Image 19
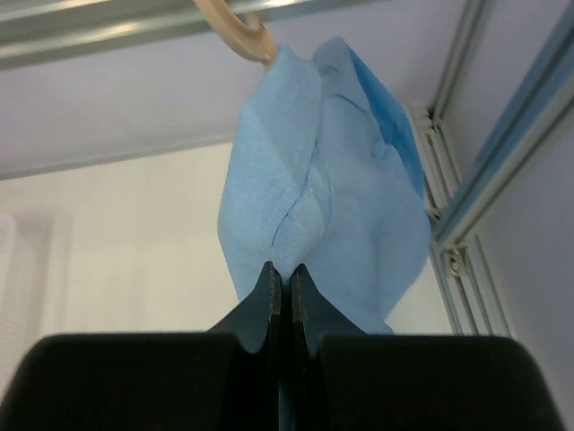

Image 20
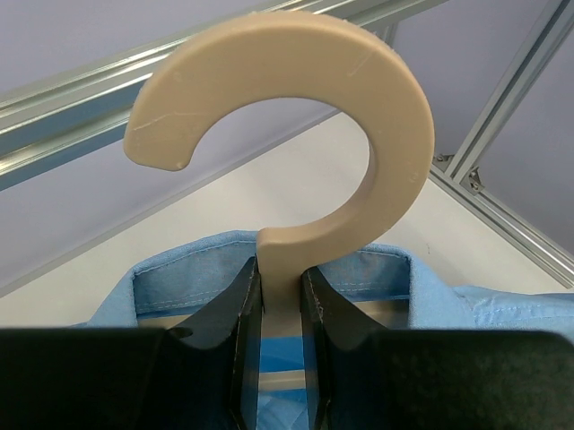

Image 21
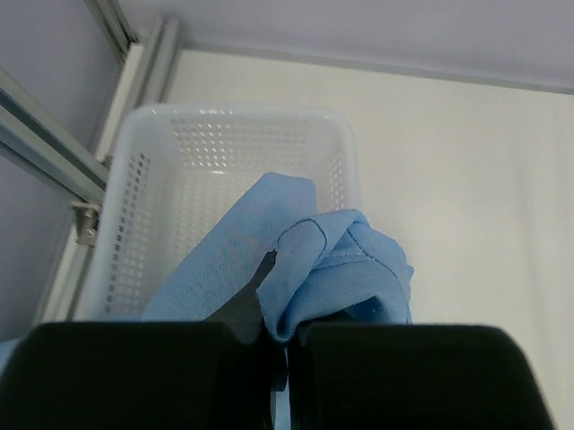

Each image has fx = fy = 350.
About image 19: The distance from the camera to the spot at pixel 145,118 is 0.714 metres.
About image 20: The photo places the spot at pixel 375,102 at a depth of 0.076 metres.
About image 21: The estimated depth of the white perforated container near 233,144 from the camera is 0.446 metres.
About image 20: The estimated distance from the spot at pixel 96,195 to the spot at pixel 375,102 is 0.666 metres.
